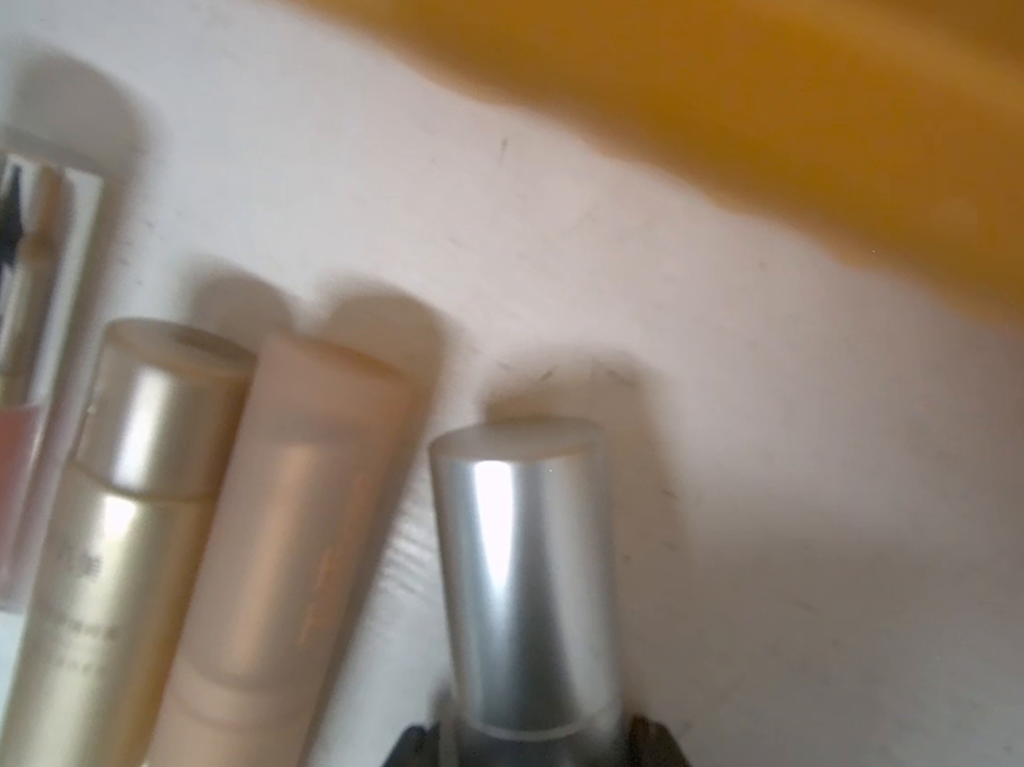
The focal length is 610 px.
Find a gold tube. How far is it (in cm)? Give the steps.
Position in the image: (140, 480)
Edges: (44, 545), (192, 586)
Size in pixels = sqrt((192 - 44)**2 + (586 - 545)**2) = 154 px
Actual size ~ 2.0 cm
Distance = focal length * actual size / size in pixels = 610 * 2.0 / 154 = 7.9 cm
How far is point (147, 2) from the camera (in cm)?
8.0
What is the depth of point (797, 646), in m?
0.090
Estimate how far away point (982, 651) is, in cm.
8.8
